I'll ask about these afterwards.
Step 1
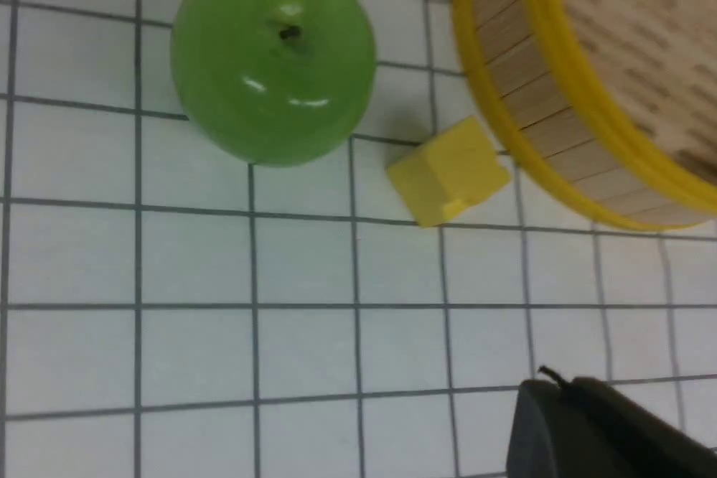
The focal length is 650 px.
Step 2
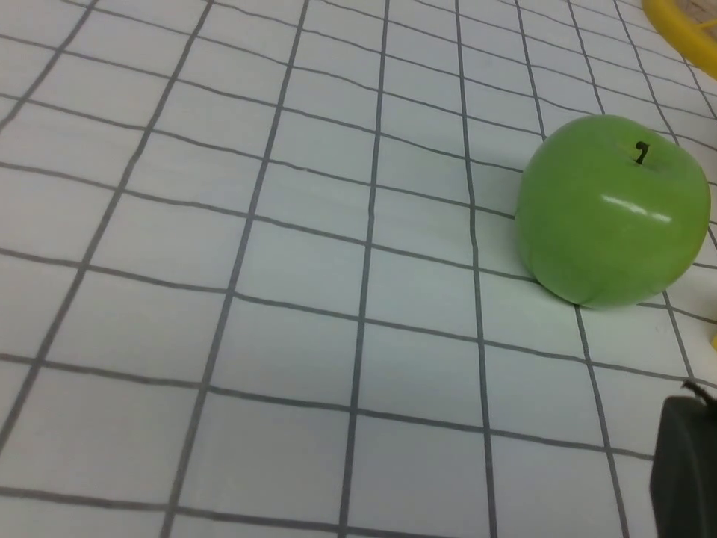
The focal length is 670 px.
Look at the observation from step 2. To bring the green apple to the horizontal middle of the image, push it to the left.
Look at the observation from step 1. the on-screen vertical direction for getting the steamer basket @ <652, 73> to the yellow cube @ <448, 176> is down
